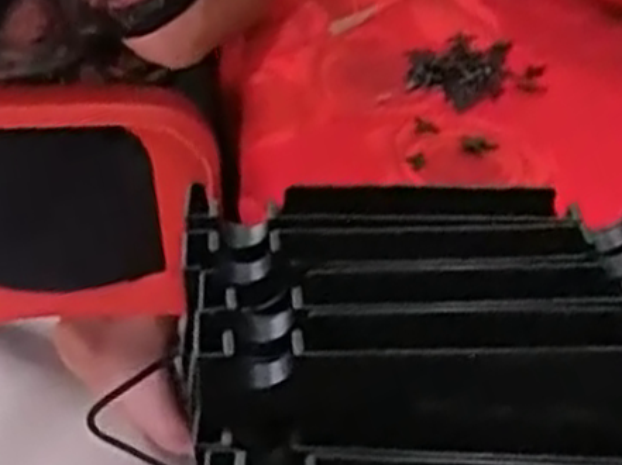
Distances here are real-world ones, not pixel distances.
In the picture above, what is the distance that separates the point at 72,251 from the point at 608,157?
36.5 centimetres

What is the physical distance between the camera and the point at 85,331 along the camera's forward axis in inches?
38.49

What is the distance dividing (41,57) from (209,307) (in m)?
0.381

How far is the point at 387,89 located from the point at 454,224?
0.293 metres

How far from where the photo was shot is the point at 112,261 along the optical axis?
0.782m

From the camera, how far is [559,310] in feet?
1.361

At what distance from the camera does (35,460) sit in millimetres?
1038

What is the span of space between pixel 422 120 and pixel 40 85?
0.817 feet

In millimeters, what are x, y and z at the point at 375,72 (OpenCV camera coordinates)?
(44, -110, 746)

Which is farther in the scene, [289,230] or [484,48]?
[484,48]

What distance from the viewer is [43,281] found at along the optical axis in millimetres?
776

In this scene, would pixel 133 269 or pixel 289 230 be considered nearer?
pixel 289 230

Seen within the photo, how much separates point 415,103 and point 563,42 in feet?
0.499

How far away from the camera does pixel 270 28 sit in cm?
83.4

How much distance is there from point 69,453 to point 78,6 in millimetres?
501

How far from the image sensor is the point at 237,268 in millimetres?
446

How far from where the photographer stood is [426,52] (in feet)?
2.531

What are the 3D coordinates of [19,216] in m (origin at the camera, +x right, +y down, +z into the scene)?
(-0.200, -0.011, 0.727)

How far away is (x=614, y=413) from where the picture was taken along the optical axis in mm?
414

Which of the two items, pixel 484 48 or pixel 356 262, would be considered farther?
pixel 484 48

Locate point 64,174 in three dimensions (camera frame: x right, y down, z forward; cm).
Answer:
(-16.5, -3.9, 71.1)
